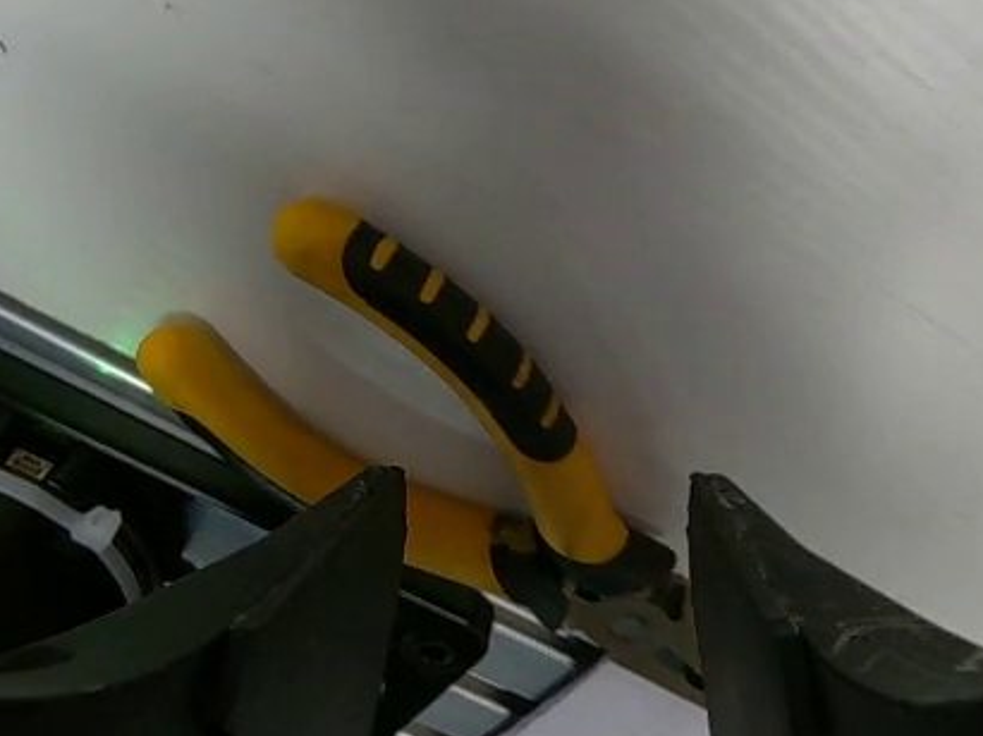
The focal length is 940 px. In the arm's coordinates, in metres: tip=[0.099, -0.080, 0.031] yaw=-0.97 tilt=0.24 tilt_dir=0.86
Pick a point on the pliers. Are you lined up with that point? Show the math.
Pliers: at (469, 359)
Where the gripper would land: (549, 437)
Gap right in the image ≈ -0.012 m
Gap up in the image ≈ 0.016 m
Image right, in the arm's axes = (cos(yaw), sin(yaw)) = (cos(-0.97), sin(-0.97)) = (0.565, -0.825)
Image up, in the arm's axes = (-sin(yaw), cos(yaw)) = (0.825, 0.565)
Move = gap right × image right + gap up × image up = -0.012 × (0.565, -0.825) + 0.016 × (0.825, 0.565) = (0.006, 0.019) m
New position = tip + move = (0.099, -0.080) + (0.006, 0.019) = (0.105, -0.061) m
Length of the move = √(0.006² + 0.019²) = 0.01992 m
Lined up (within 0.02 m)? 0.01992 < 0.02, so yes
